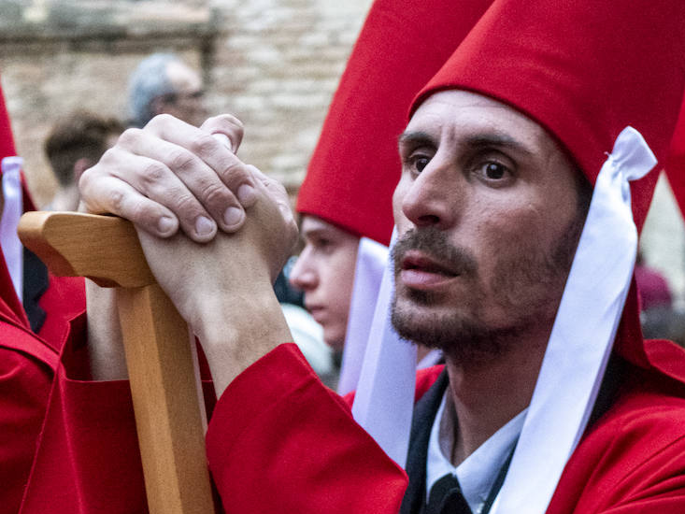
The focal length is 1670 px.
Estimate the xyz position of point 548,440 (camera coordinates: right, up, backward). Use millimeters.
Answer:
(273, -244, -2214)

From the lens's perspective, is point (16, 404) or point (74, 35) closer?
point (16, 404)

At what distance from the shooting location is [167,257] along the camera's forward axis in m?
1.88

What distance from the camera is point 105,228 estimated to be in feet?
6.05

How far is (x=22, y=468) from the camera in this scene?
249cm

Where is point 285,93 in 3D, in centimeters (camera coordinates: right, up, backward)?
(-39, 111, -1146)

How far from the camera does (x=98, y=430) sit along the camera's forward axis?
202 cm

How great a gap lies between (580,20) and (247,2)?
9.34 metres

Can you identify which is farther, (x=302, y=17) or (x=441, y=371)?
(x=302, y=17)

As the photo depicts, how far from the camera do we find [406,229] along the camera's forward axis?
234 cm

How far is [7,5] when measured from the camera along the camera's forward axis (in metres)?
11.1

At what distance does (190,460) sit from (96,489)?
0.16 metres

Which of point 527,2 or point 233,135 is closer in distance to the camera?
point 233,135

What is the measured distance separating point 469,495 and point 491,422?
119 mm

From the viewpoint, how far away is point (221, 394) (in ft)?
6.29

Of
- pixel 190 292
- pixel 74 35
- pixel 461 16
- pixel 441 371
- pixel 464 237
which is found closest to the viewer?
pixel 190 292

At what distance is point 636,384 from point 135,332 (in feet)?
2.60

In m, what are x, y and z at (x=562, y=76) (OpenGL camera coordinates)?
(0.31, 0.25, -2.34)

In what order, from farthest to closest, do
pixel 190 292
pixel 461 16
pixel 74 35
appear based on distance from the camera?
pixel 74 35 → pixel 461 16 → pixel 190 292

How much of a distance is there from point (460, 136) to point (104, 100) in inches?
343

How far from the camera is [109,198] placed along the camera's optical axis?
6.11 feet

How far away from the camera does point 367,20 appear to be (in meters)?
3.97

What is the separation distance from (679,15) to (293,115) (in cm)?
916
